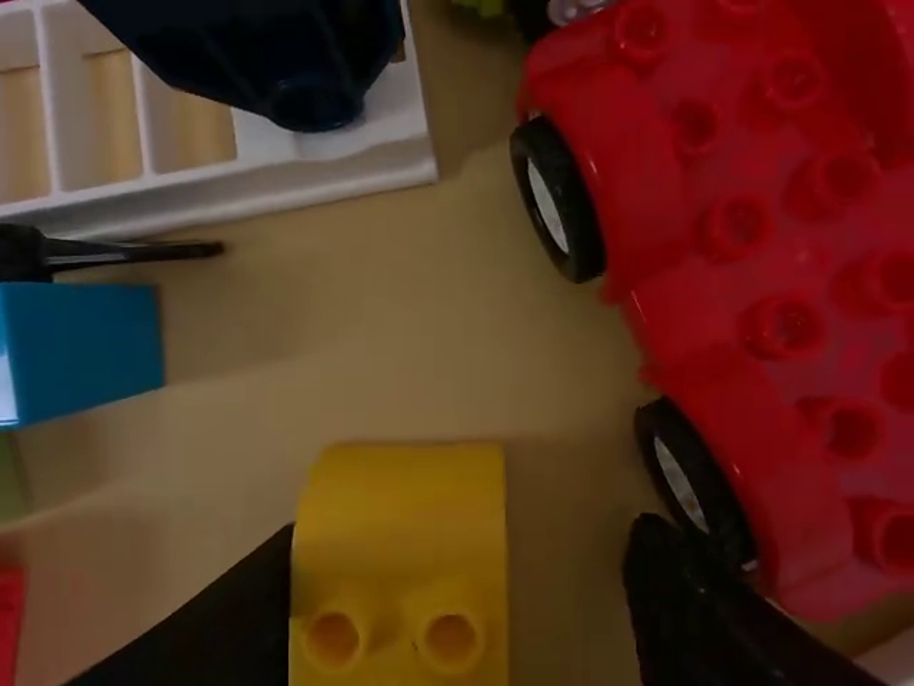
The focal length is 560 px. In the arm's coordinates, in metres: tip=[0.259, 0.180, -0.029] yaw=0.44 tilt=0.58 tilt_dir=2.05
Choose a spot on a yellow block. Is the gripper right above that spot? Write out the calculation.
Yellow block: at (403, 573)
Spot straight below the gripper: (472, 550)
Error right in the picture ≈ -0.009 m
Error up in the picture ≈ 0.001 m
Picture right, in the arm's axes = (cos(yaw), sin(yaw)) = (cos(0.44), sin(0.44)) = (0.905, 0.426)
Picture up, in the arm's axes = (-sin(yaw), cos(yaw)) = (-0.426, 0.905)
Move = error right × picture right + error up × picture up = -0.009 × (0.905, 0.426) + 0.001 × (-0.426, 0.905) = (-0.009, -0.003) m
New position = tip + move = (0.259, 0.180) + (-0.009, -0.003) = (0.250, 0.177) m
Distance to move = √((-0.009)² + (-0.003)²) = 0.009 m
Lined up (within 0.02 m)? 0.009 < 0.02, so yes
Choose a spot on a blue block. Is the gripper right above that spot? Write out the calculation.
Blue block: at (86, 350)
Spot straight below the gripper: (472, 550)
Error right in the picture ≈ -0.058 m
Error up in the picture ≈ 0.033 m
Picture right, in the arm's axes = (cos(yaw), sin(yaw)) = (cos(0.44), sin(0.44)) = (0.905, 0.426)
Picture up, in the arm's axes = (-sin(yaw), cos(yaw)) = (-0.426, 0.905)
Move = error right × picture right + error up × picture up = -0.058 × (0.905, 0.426) + 0.033 × (-0.426, 0.905) = (-0.067, 0.005) m
New position = tip + move = (0.259, 0.180) + (-0.067, 0.005) = (0.192, 0.185) m
Distance to move = √((-0.067)² + 0.005²) = 0.067 m
Lined up (within 0.02 m)? 0.067 ≥ 0.02, so no
